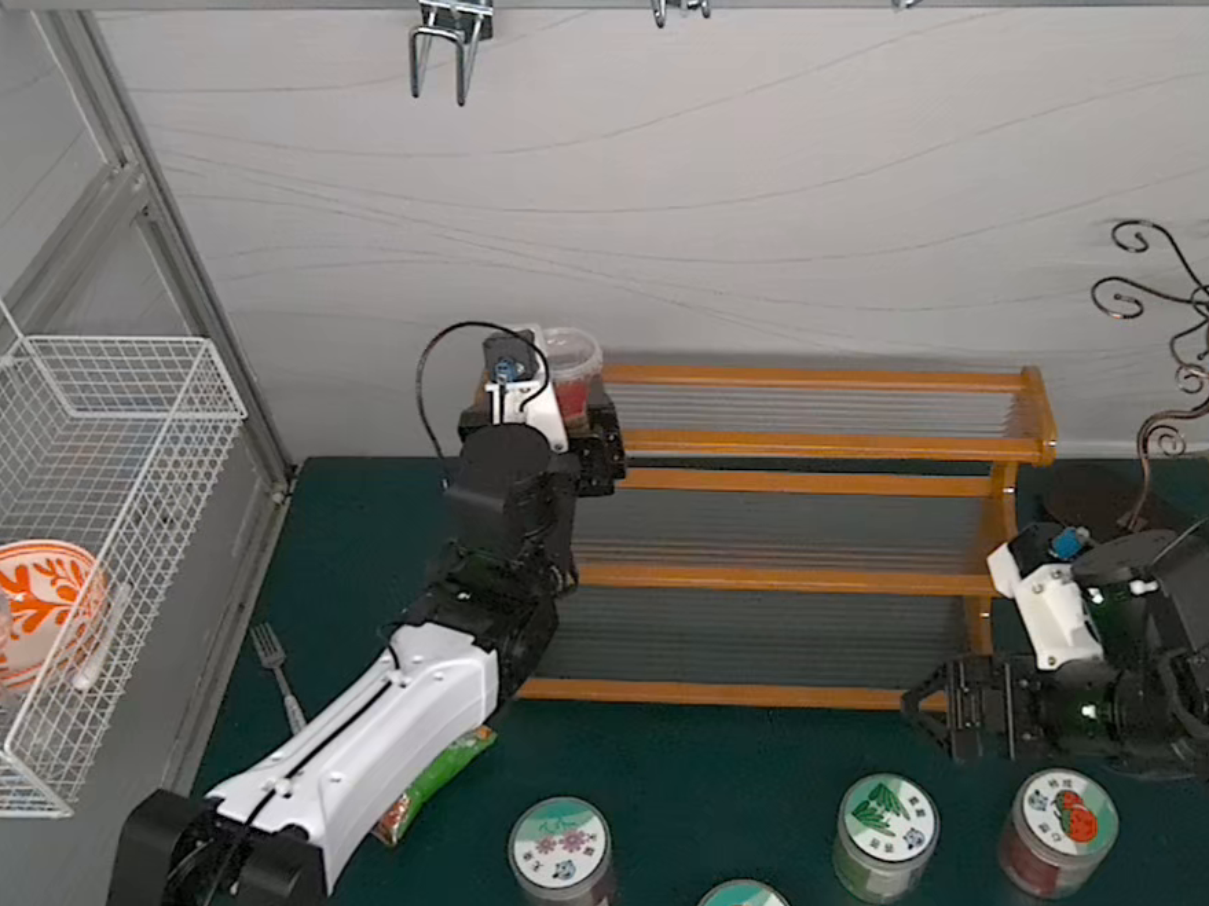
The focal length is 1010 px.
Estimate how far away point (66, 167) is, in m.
0.877
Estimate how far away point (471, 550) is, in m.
0.643
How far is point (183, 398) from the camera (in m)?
0.735
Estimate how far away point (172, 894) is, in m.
0.448
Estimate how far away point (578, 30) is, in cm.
86.6
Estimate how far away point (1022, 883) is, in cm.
89.8
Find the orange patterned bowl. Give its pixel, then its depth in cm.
(58, 594), 69.1 cm
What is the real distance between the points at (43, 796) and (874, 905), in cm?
63.7
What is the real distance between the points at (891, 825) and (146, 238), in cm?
91.1
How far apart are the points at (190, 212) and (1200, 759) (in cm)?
103.0
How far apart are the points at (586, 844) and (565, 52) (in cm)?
68.0
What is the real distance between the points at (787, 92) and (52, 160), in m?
0.642
